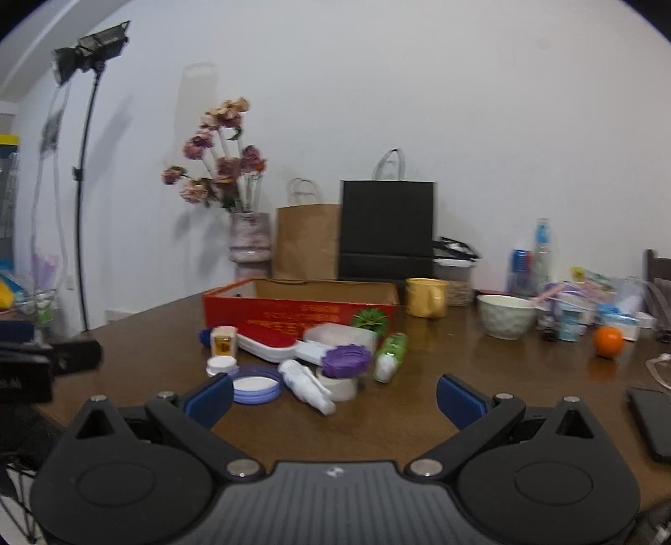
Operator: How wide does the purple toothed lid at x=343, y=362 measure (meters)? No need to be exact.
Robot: 0.05 m
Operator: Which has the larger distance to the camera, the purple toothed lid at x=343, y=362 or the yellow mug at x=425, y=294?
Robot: the yellow mug
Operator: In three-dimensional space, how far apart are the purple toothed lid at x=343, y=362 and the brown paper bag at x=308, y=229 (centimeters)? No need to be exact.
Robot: 62 cm
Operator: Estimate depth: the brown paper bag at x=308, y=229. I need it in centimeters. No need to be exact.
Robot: 88 cm
